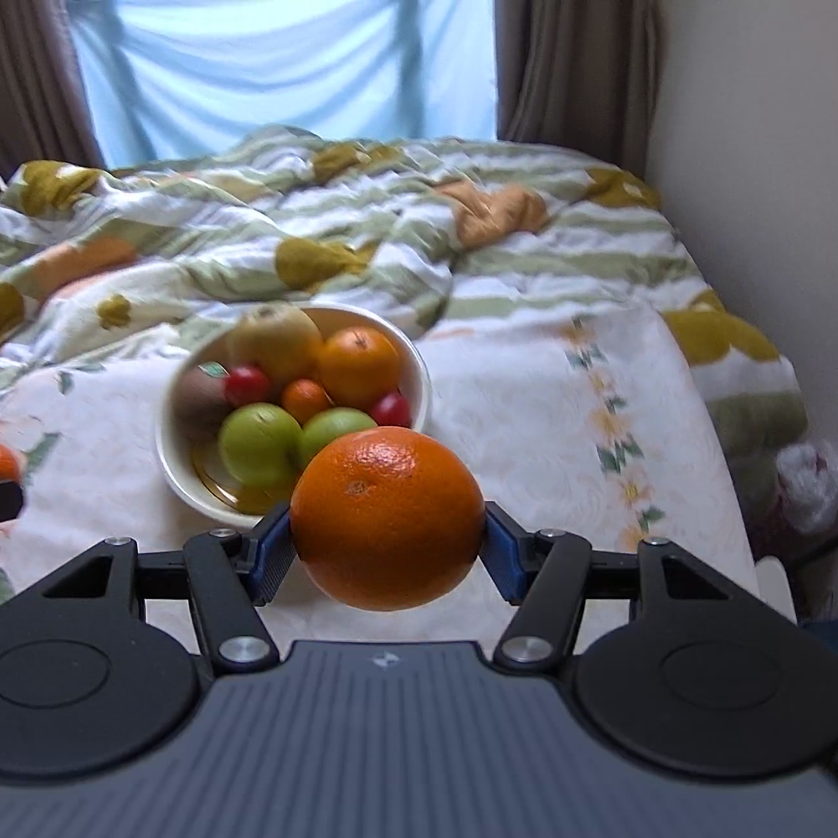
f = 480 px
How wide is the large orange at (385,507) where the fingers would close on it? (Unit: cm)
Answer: The breadth of the large orange at (385,507) is about 5.0cm.
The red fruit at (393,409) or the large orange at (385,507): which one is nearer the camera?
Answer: Comparing how far the red fruit at (393,409) and the large orange at (385,507) are from the camera, the nearer is the large orange.
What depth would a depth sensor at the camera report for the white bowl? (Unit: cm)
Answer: The camera sees the white bowl at a depth of 38.6cm.
